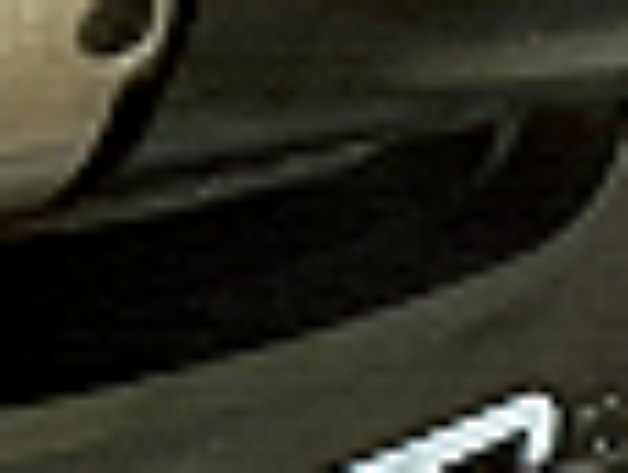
What distance separates the surface at (600, 390) from the camera? Reply in plain English. -> It's 30.6 cm away.
How far back from the lens is the surface at (16, 456)? Reply in plain English. -> 15.8 cm.
how far is it the surface at (258, 49) to the surface at (567, 214)
Reply in plain English. -> Roughly 14.8 cm.
Tell me how far into the scene the surface at (567, 214) sits, measured from the camera. Reply in plain English. -> 24.0 cm from the camera.
Looking at this photo, is the surface at (446, 346) or the surface at (258, 49) farther from where the picture was taken? Reply in plain English. -> The surface at (446, 346) sits farther back.
Work out how far the surface at (16, 456) is from the surface at (446, 346). Reply in plain English. -> Somewhere around 12.6 cm.
Measure the straight-line distance from the surface at (600, 390) to the surface at (468, 335). Reply in plain English. -> The distance is about 7.1 cm.
